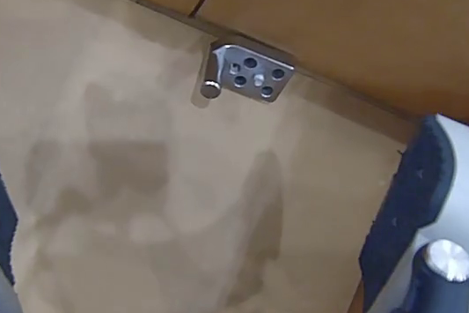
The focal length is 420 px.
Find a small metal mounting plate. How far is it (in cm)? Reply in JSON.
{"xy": [247, 77], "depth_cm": 21.1}
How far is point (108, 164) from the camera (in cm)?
21.5
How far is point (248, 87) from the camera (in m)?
0.216
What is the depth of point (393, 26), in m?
0.136
